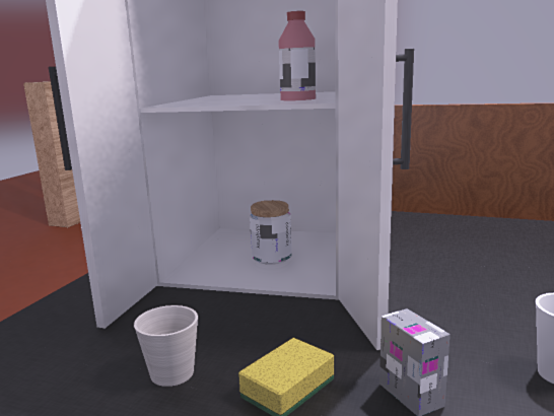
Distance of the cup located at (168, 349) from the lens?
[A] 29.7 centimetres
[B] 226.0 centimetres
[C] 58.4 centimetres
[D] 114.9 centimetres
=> [C]
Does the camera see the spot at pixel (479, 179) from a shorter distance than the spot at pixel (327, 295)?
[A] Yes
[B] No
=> [B]
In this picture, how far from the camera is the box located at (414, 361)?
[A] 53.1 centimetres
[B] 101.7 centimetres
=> [A]
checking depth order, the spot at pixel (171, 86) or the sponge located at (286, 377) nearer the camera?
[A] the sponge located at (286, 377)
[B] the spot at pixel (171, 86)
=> [A]
